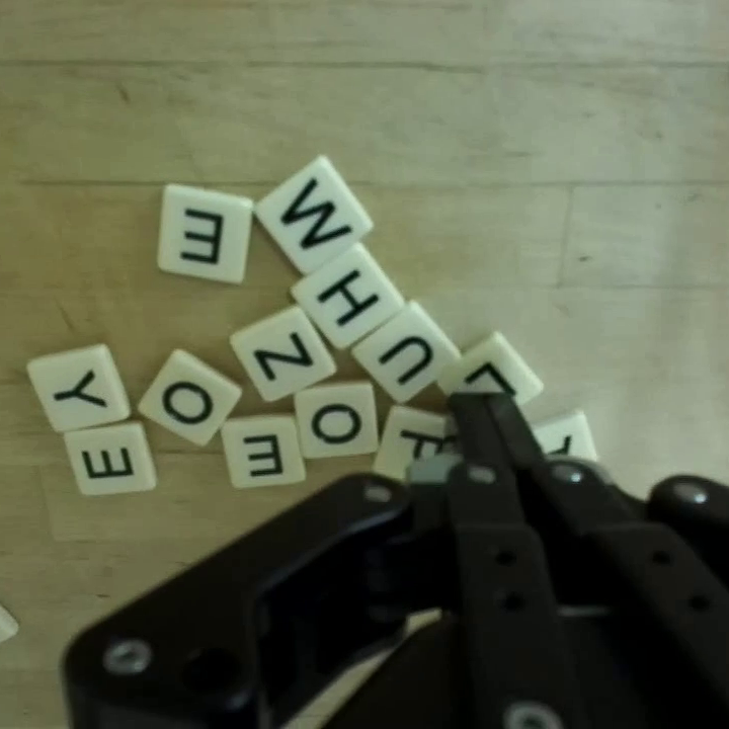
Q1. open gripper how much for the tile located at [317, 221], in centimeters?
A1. 1.9 cm

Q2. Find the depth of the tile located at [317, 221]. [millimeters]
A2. 155 mm

